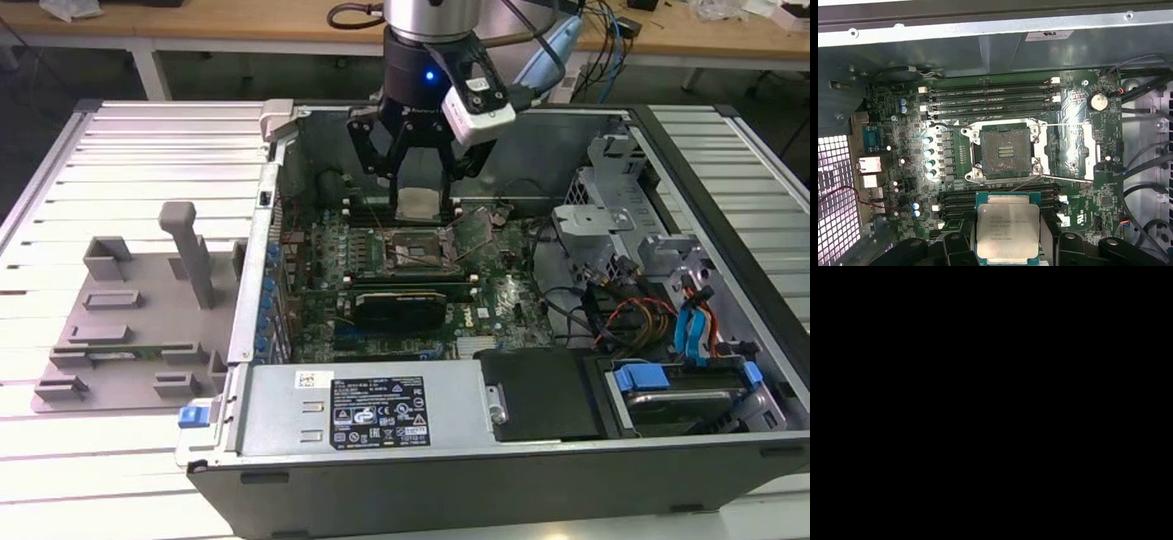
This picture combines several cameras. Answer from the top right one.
Q: how far away is the socket located at (1006, 150) from the camera in this shot
(Unit: millimeters) Format: JSON
A: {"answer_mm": 264}
Q: Is distance camera to the spot at pixel (865, 181) smaller than 100 millimetres? Format: JSON
A: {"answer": false}
Q: Let me know the depth of the spot at pixel (1138, 217). (Unit: millimeters) Format: JSON
A: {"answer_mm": 290}
Q: Find the real distance, not the image one, between the socket located at (1006, 150) and the spot at pixel (862, 103). (Unit: millimeters) Format: JSON
A: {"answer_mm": 172}
